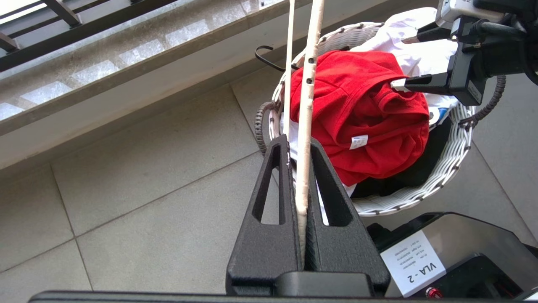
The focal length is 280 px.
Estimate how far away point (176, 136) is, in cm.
86.0
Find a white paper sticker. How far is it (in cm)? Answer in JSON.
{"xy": [414, 268], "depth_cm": 54.5}
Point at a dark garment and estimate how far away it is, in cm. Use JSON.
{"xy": [424, 164], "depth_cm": 53.5}
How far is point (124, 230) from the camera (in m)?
0.80
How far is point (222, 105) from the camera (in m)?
0.88
